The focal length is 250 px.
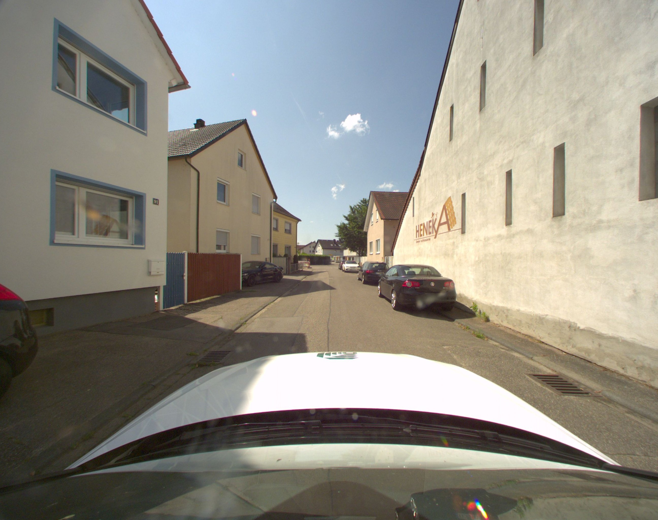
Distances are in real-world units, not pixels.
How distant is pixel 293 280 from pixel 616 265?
1614 centimetres

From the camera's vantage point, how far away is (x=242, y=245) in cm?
1635

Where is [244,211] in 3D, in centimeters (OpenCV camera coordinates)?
(-598, -306, 1642)

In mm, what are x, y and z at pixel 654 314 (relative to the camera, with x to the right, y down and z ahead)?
(3946, 680, 3026)

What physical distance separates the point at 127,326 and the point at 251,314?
8.80ft

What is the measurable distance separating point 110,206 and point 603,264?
1100 cm

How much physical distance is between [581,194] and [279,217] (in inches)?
1060

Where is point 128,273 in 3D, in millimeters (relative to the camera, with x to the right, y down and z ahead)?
(-4950, 365, 5930)

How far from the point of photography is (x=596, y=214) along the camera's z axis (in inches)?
147

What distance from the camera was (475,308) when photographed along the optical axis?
6.77 meters

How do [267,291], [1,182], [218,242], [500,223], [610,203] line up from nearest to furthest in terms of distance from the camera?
[610,203] → [1,182] → [500,223] → [267,291] → [218,242]

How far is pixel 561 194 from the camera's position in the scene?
433 centimetres

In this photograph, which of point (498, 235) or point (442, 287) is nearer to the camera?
point (498, 235)

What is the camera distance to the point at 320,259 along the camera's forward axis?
6015 centimetres

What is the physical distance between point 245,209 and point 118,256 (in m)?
11.5

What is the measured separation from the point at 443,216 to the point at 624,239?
5742mm

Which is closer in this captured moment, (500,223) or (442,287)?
(500,223)

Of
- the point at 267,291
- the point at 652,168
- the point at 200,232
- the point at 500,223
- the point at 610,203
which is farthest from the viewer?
the point at 200,232

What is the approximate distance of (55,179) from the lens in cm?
470

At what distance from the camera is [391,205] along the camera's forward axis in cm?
2329

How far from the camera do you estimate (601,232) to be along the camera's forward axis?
3.66 m

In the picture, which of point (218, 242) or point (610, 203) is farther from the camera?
point (218, 242)

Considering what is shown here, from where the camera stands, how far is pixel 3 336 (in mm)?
2444
